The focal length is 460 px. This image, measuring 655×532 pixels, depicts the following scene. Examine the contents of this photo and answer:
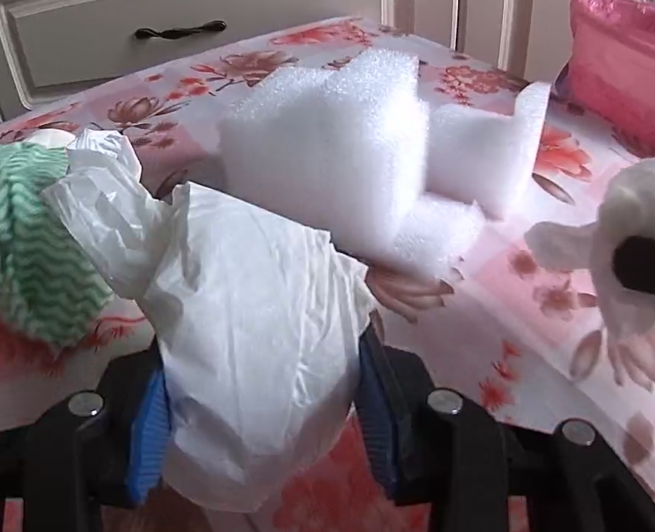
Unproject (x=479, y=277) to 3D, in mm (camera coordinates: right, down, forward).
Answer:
(72, 7, 210)

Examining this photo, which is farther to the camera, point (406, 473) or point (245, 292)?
point (245, 292)

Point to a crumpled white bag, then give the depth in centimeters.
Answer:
(260,346), 9.7 centimeters

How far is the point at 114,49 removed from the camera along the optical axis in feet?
1.80

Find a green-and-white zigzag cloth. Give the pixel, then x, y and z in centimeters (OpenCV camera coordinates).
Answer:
(22, 251), at (-11.9, -0.3, 15.2)

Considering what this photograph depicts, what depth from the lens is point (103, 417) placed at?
0.07 m

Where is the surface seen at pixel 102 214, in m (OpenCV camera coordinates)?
(-0.064, -0.014, 0.120)

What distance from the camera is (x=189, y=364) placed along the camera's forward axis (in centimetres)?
9.3

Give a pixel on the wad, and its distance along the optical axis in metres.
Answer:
(646, 199), 0.132 metres

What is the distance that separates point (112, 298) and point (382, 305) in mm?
117

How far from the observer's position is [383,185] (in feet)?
0.59

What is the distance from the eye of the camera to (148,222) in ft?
0.38

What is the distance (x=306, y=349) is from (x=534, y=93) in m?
0.19

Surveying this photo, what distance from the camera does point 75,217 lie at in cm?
12.0

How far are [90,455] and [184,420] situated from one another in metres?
0.03

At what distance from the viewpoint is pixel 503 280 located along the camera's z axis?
8.18 inches

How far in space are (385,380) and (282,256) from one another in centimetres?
3.9

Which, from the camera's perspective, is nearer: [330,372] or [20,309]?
[330,372]

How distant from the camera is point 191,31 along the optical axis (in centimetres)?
52.1
